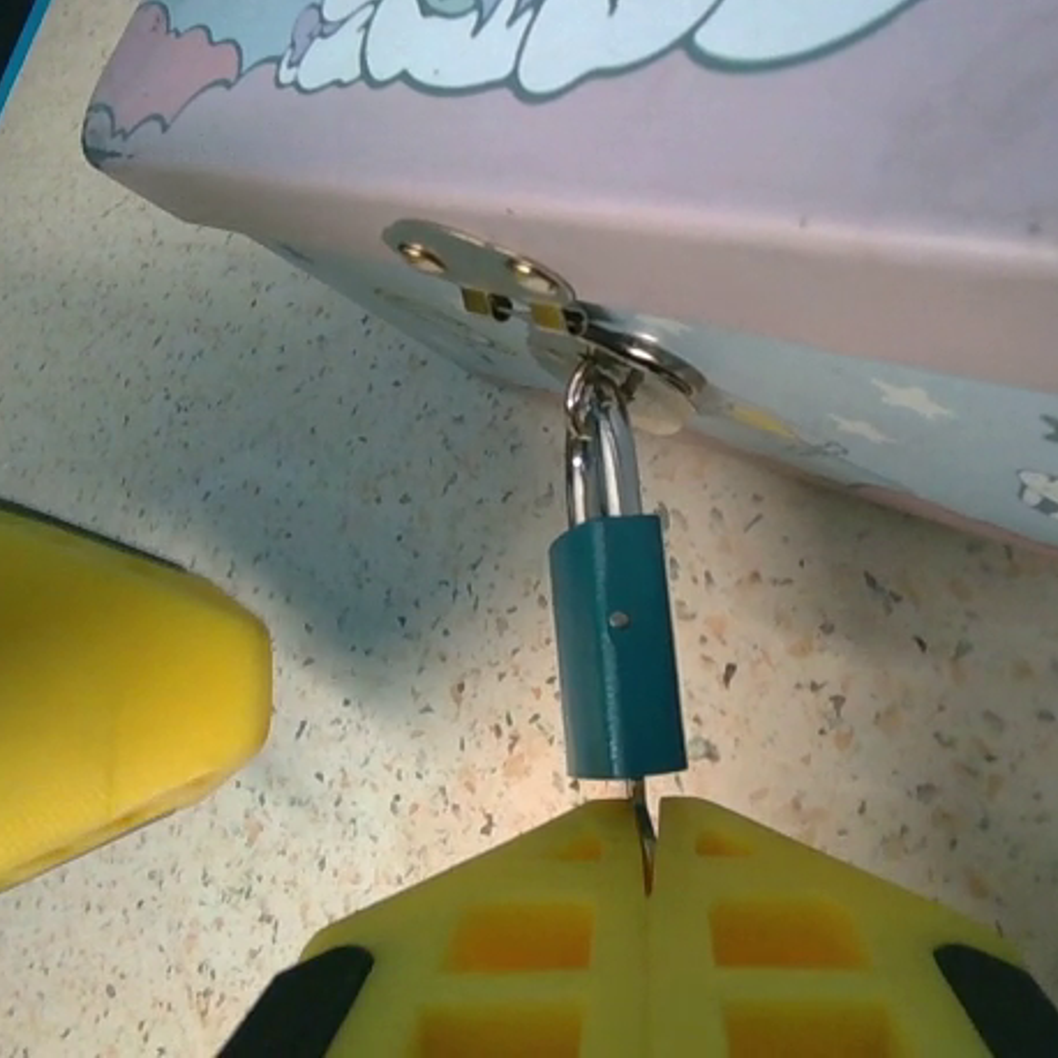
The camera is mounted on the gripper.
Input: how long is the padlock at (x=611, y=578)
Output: 0.044 m
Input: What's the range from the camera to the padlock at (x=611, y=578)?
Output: 0.085 m
